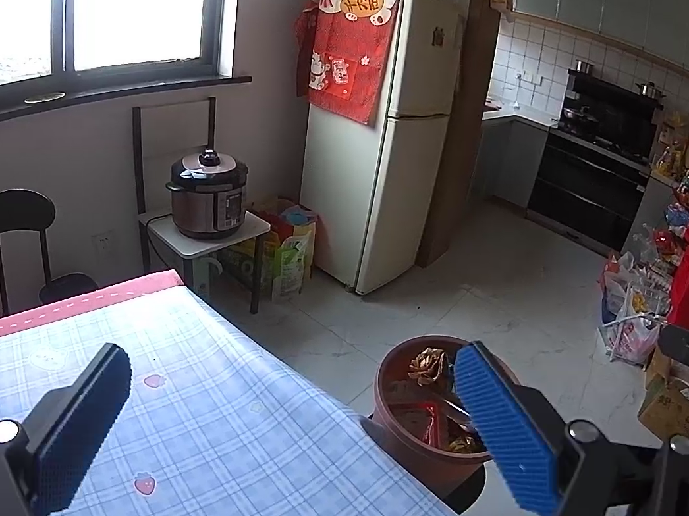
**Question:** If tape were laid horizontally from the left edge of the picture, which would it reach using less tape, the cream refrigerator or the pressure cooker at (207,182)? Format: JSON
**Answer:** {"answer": "the pressure cooker"}

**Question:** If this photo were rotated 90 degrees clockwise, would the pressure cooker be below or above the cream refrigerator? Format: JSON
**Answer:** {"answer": "above"}

